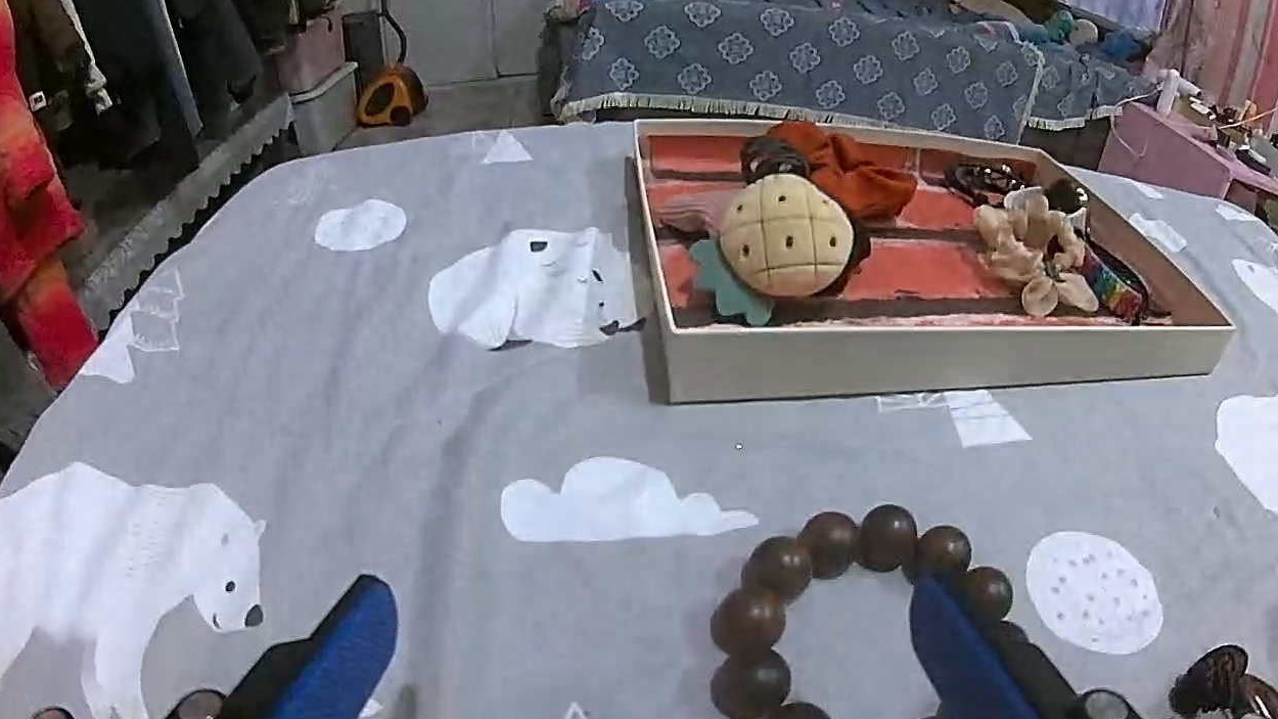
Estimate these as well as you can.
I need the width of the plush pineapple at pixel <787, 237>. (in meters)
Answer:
Approximately 0.063 m
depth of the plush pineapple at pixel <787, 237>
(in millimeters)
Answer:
Approximately 262 mm
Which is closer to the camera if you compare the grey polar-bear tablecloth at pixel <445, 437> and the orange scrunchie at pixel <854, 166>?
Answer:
The grey polar-bear tablecloth
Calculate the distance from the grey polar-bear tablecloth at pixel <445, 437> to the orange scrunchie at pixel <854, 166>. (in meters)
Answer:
Approximately 0.296 m
